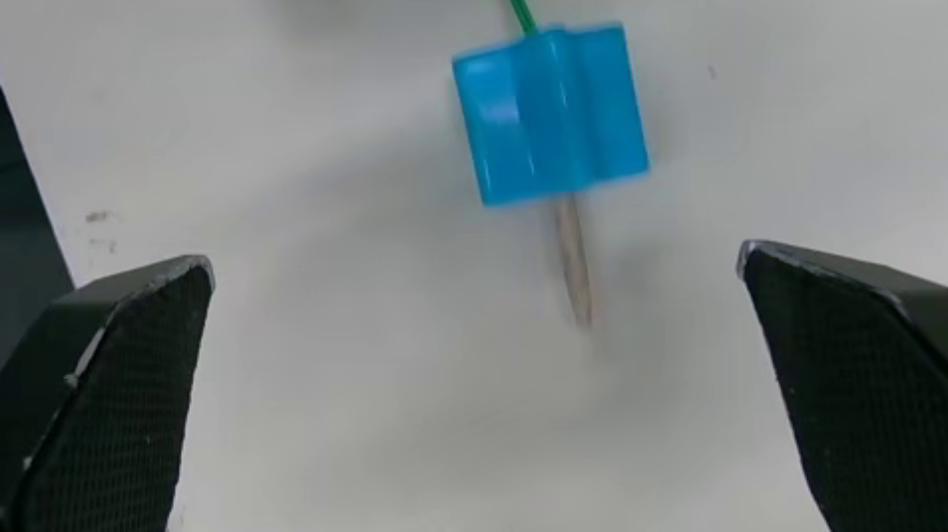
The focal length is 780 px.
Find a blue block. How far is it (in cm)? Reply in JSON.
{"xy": [548, 98], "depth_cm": 14.2}
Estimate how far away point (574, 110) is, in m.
0.14
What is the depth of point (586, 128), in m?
0.14
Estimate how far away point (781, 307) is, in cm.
9.2
